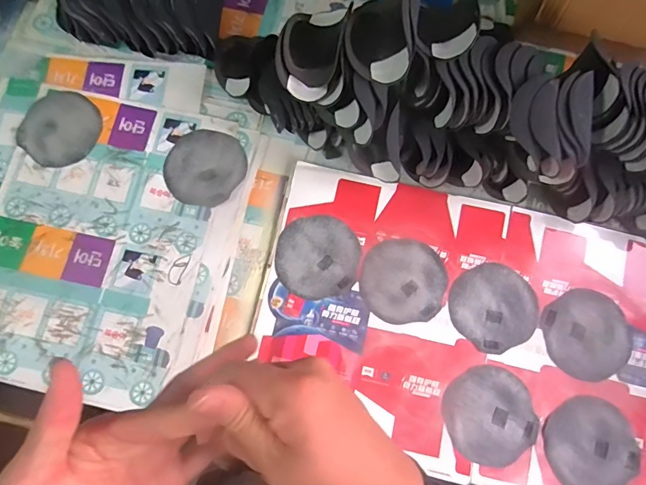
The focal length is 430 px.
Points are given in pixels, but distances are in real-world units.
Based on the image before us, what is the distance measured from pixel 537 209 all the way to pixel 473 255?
169mm

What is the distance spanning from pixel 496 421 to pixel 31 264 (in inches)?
32.82

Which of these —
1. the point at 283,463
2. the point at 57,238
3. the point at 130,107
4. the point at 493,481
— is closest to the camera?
the point at 283,463

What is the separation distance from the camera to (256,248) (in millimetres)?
778

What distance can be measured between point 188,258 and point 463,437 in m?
0.551

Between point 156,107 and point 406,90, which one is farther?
point 156,107

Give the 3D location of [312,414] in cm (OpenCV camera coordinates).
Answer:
(-0.6, 9.2, 22.7)

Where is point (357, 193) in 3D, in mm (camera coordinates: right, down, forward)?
(64, -88, 792)

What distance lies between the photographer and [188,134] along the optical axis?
0.825m

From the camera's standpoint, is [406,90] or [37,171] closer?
[406,90]

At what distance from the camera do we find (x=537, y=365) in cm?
71.9

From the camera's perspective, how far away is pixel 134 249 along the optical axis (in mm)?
764

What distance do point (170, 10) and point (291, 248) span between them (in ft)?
1.614

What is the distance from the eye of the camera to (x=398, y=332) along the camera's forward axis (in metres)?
0.730

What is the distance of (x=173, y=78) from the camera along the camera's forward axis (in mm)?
861

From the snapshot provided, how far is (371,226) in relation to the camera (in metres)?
0.784

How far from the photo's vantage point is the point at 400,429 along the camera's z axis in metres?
0.695

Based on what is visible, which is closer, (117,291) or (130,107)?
(117,291)

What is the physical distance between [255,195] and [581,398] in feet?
2.186

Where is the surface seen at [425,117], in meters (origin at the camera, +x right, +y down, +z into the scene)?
(0.163, -0.199, 0.700)

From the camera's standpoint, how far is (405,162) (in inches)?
30.23

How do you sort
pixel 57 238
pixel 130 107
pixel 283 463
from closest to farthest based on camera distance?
pixel 283 463
pixel 57 238
pixel 130 107

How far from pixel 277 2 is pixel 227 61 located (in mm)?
180
